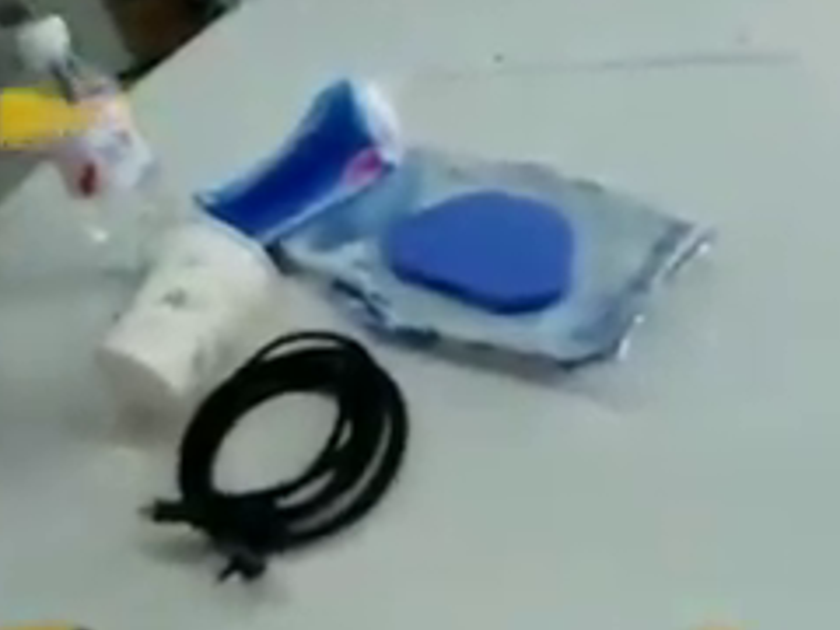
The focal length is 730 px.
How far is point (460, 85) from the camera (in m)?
0.56
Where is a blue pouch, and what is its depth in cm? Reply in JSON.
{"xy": [631, 243], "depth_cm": 32.6}
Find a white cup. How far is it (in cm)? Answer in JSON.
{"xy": [166, 348], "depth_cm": 32.4}
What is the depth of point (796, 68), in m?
0.43
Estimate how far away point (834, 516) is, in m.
0.20
